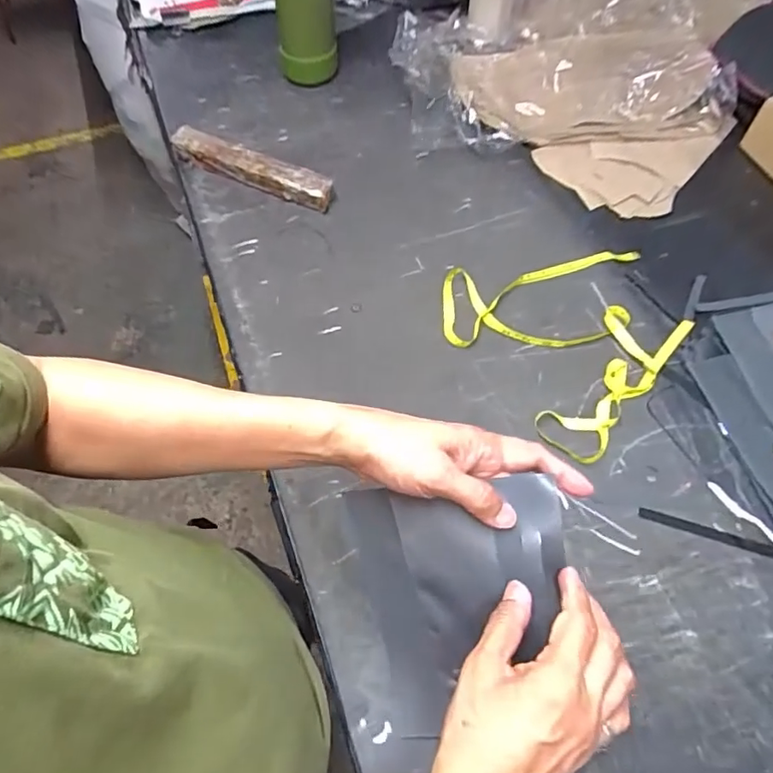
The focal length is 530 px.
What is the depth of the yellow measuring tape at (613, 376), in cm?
65.0
